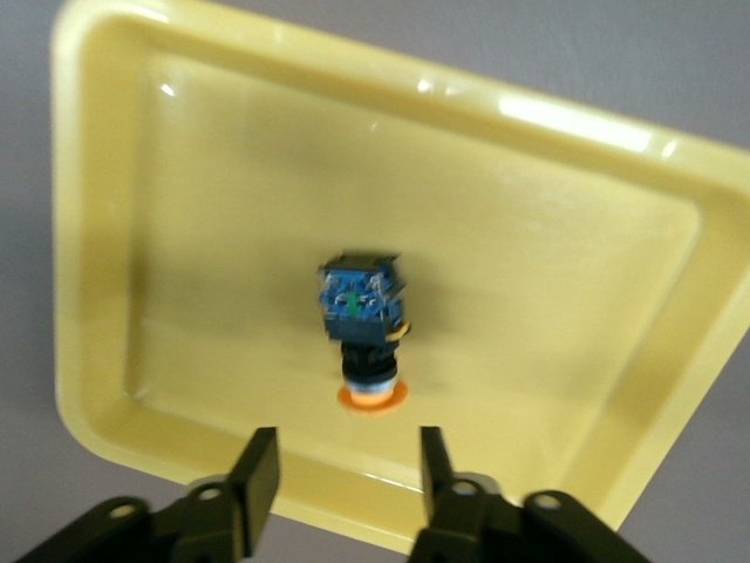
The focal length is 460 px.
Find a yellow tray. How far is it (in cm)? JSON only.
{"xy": [236, 147], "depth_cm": 23.0}
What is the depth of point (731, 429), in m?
0.25
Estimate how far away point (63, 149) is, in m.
0.21
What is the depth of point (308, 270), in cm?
24.8
